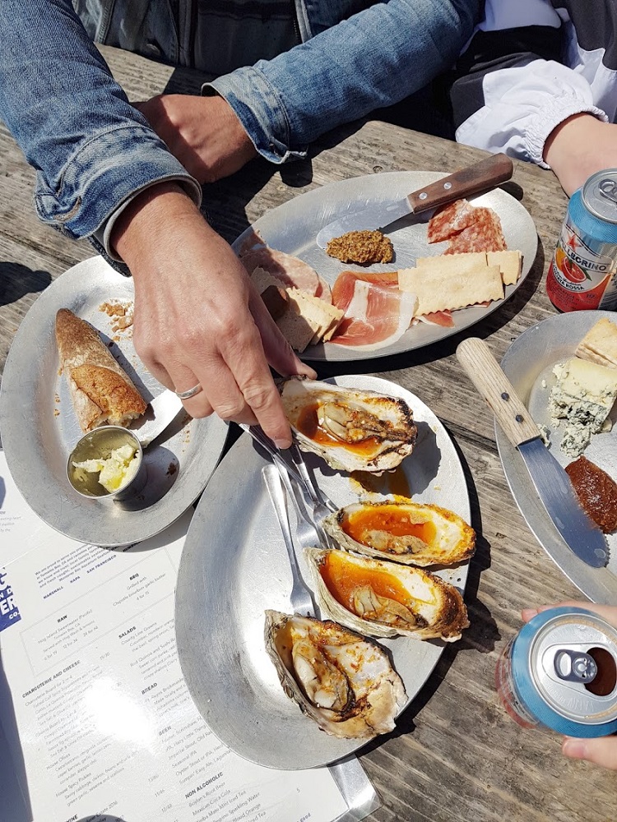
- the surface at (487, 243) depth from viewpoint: 565 mm
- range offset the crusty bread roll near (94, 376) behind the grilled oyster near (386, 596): 91 mm
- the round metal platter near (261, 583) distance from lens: 470 mm
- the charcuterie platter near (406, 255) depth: 586 mm
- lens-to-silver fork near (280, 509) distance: 485 mm
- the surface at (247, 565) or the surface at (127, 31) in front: the surface at (247, 565)
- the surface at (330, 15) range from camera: 666 mm
